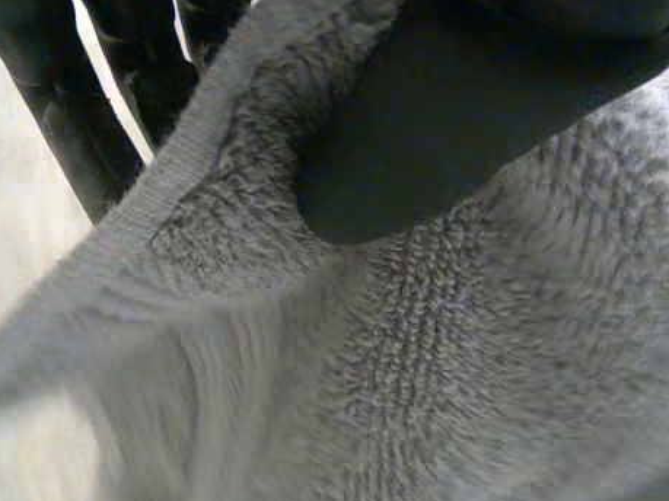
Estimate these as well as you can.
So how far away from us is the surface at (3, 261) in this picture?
0.528 m
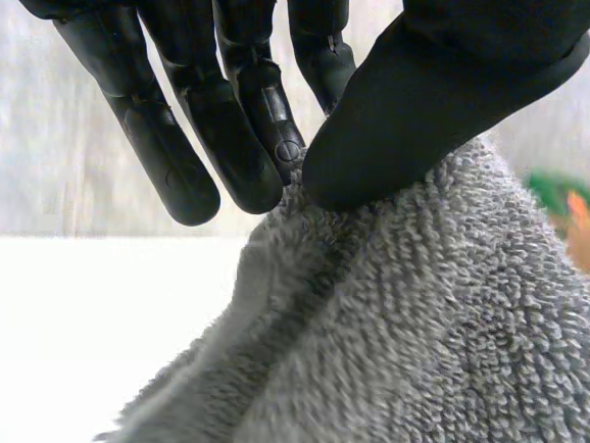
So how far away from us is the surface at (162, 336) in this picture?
0.427 m
